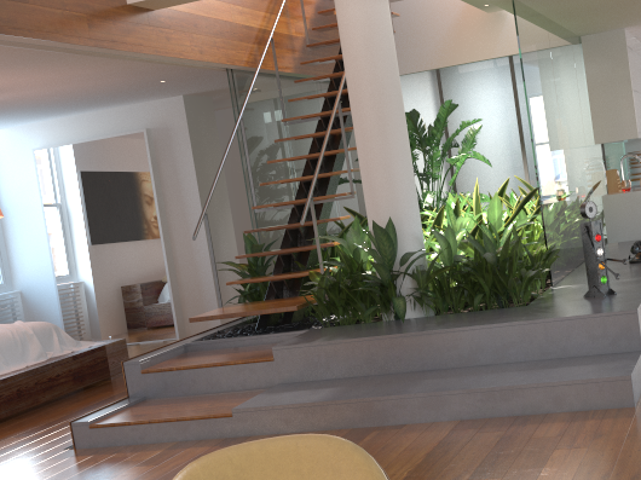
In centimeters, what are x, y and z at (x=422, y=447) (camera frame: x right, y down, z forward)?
(46, 94, 479)

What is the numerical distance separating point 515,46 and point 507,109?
24.2 inches

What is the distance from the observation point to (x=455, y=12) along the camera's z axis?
10.6 meters

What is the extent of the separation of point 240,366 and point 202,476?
14.1 ft

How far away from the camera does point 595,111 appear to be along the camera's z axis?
9.61 m

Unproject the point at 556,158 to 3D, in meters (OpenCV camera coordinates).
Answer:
(1.72, -0.59, 7.71)

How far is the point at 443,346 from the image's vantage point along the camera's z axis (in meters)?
5.83

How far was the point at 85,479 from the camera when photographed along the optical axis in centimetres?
529

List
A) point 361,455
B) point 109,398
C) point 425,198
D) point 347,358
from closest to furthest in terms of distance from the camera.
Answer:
1. point 361,455
2. point 347,358
3. point 109,398
4. point 425,198

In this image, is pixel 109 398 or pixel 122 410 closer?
pixel 122 410

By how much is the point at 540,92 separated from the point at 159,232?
4.65m

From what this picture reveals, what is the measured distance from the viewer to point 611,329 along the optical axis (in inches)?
216

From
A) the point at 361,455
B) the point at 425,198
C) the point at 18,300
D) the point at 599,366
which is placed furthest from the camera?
the point at 18,300

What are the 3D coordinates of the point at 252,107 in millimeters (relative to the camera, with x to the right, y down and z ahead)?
(-546, -1074, 8824)

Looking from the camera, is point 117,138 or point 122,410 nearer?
point 122,410

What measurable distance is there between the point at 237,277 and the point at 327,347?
16.9 ft

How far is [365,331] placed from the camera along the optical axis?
6.23 meters

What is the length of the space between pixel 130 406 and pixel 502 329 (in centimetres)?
226

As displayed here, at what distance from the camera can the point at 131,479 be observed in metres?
5.13

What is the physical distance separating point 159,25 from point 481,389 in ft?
11.9

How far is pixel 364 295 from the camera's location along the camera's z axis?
21.4ft

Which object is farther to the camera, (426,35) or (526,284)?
(426,35)

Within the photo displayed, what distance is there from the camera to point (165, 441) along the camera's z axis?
5848 mm
